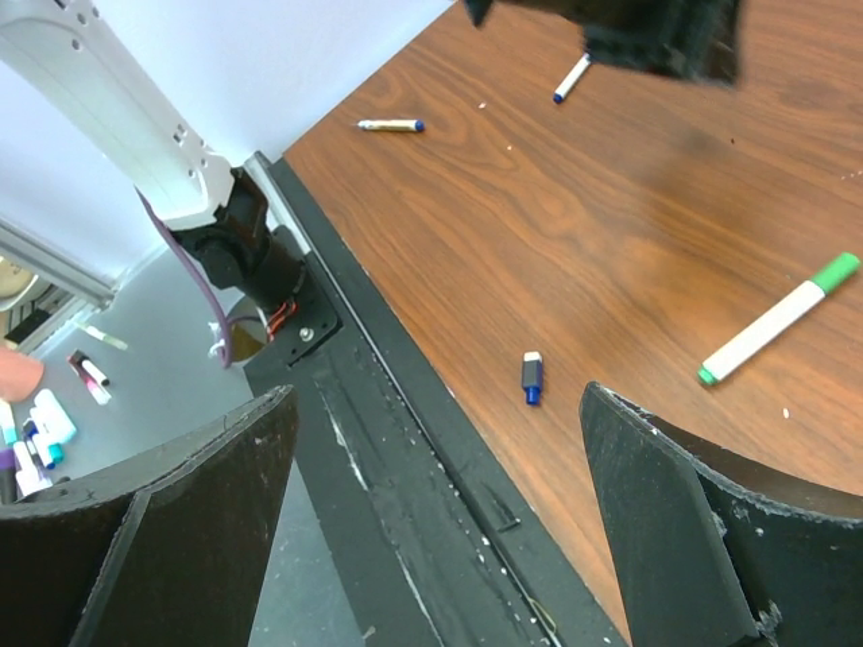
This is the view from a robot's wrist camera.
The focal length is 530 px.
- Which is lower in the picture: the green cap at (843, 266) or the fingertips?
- The fingertips are lower in the picture.
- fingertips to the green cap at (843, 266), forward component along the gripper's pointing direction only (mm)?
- 165 mm forward.
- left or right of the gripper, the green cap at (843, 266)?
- Right, I think.
